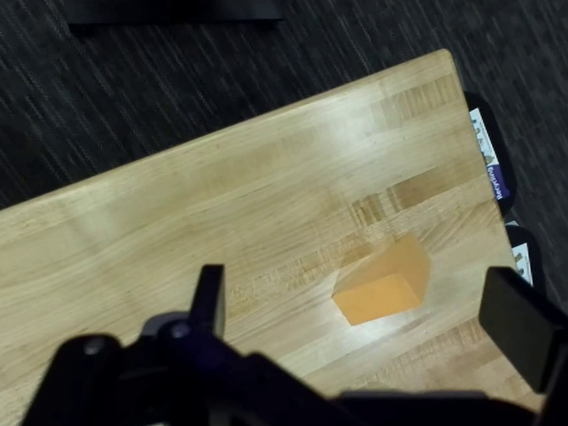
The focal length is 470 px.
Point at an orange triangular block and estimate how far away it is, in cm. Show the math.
Position in the image: (380, 291)
Edge pixels: (344, 313), (429, 259)
Apparent size = sqrt((429 - 344)**2 + (313 - 259)**2) = 101 px
Physical size ~ 9.9 cm
Distance from the camera = focal length * physical size / apparent size = 470 * 9.9 / 101 = 46.1 cm
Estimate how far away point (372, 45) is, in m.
1.472
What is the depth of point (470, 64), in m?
1.576
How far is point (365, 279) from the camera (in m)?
0.438
